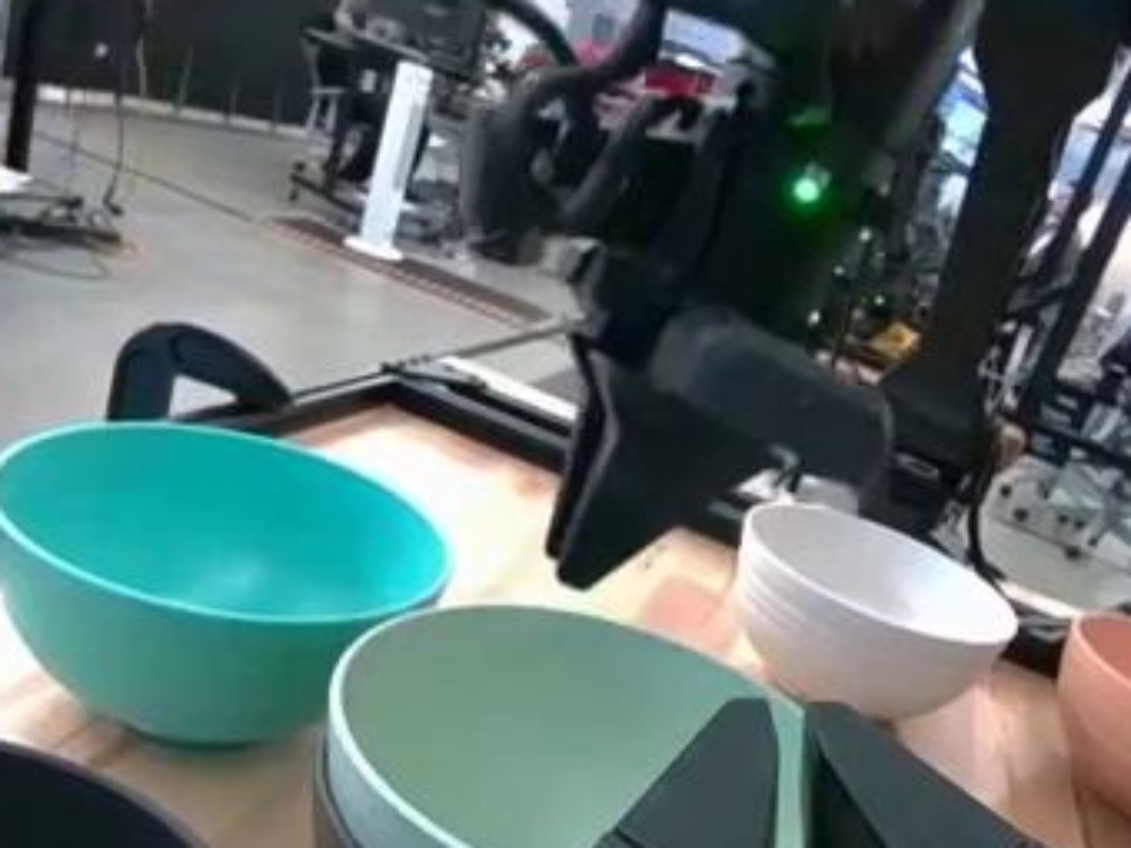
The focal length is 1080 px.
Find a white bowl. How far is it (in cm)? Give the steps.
Pixel: (879, 626)
Edge pixels: (740, 577), (993, 661)
Size in the image = √((993 - 740)² + (661 - 577)²) = 267 px
True size ≈ 12.8 cm
Distance = focal length × true size / size in the image = 1080 × 12.8 / 267 = 51.8 cm
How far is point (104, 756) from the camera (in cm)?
35.0
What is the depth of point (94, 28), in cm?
410.5
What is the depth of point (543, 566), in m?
0.612
